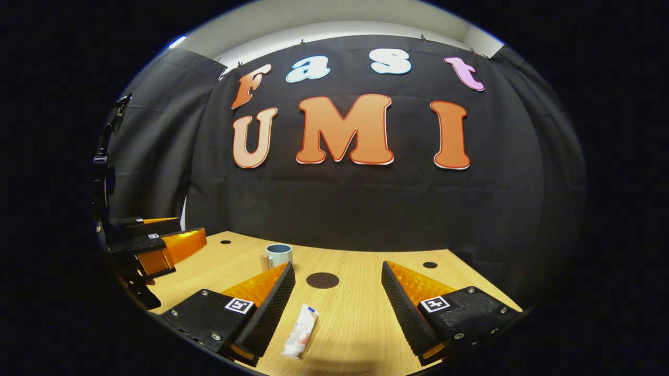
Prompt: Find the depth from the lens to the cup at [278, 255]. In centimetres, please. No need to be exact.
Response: 38

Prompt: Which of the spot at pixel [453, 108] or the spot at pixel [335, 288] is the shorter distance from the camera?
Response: spot at pixel [335, 288]

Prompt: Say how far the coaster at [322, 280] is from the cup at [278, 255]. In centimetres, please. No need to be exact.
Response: 14

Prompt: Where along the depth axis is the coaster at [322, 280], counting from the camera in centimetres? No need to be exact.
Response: 39

